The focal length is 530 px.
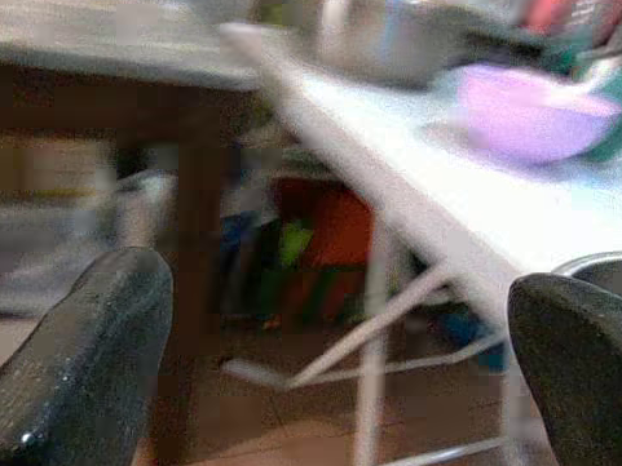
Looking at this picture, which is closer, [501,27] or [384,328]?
[384,328]

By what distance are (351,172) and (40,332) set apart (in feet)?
1.398

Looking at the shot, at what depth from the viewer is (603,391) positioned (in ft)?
0.233

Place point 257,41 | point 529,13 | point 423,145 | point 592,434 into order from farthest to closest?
point 529,13 > point 257,41 > point 423,145 > point 592,434

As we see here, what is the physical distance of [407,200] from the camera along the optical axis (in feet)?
1.324

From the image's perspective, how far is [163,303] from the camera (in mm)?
93

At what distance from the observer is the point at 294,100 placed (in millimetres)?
580

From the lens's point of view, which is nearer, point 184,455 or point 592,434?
point 592,434

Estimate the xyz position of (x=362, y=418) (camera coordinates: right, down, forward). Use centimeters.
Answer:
(8.0, 28.6, 79.8)

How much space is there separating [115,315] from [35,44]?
475mm

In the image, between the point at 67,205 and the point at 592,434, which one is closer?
the point at 592,434

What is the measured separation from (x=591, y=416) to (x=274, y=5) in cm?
108.8

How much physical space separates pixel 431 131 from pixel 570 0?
0.708 metres

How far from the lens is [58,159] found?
99.3 centimetres

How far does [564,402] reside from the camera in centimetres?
8.1

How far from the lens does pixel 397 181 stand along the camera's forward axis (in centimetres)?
41.6

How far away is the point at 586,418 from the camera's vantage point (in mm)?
75

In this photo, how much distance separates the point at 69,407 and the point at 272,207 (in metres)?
0.858

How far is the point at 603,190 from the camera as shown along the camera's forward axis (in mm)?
462

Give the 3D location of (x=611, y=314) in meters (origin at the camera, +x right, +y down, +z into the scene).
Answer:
(0.043, 0.012, 0.075)

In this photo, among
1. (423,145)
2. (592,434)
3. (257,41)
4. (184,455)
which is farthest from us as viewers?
(184,455)

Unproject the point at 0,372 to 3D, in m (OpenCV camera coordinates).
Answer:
(-0.038, 0.017, 0.063)
